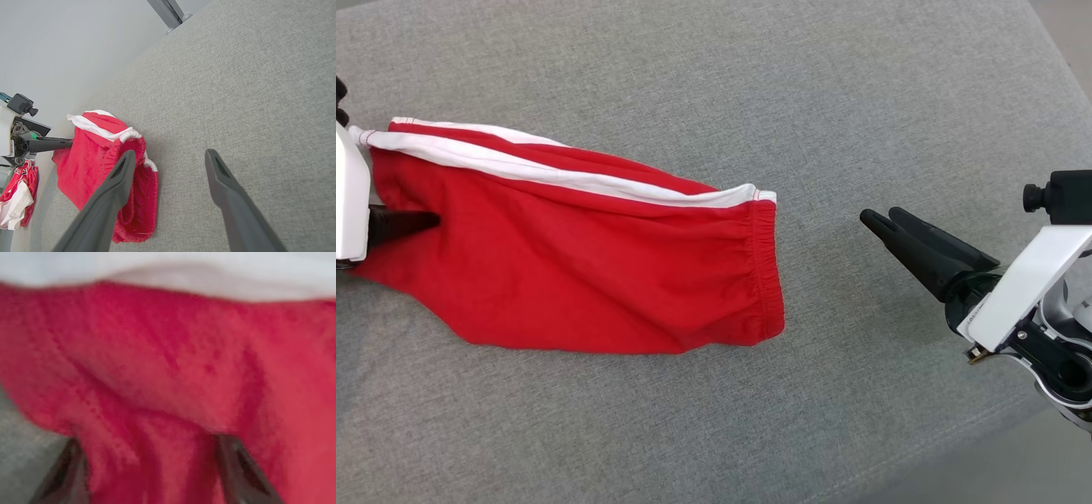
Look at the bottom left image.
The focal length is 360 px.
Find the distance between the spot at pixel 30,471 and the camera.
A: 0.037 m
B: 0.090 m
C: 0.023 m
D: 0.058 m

B

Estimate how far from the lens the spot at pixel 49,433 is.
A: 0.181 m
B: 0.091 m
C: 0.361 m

B

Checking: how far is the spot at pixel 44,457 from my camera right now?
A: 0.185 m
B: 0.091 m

B

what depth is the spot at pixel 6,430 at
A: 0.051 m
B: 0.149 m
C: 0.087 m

C

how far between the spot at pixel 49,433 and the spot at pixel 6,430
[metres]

0.010 m

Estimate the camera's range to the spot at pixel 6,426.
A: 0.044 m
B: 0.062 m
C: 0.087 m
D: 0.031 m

C

